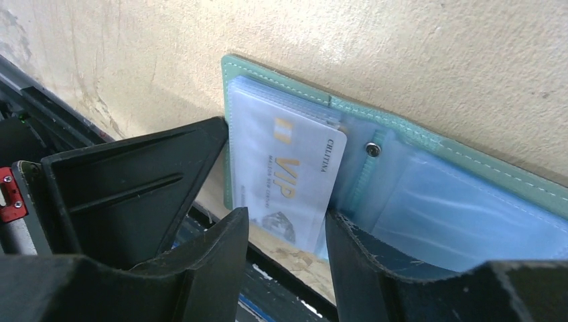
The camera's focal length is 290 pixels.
- What is the forward (approach-axis) distance from the jaw tips to the white credit card @ (294, 168) (centimetres)? Reply in plain English.
- Moving straight along its axis, the tool tip reaches the level of the white credit card @ (294, 168) after 1.1 centimetres.
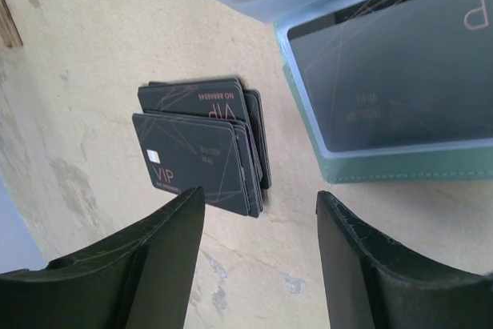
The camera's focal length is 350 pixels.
- What is the forward (approach-axis) distance from the jaw tips to the dark VIP card @ (446, 64) (centimetres)? Reply in plain English.
- Moving straight along its axis, the tool tip reaches the level of the dark VIP card @ (446, 64) after 0.8 centimetres.
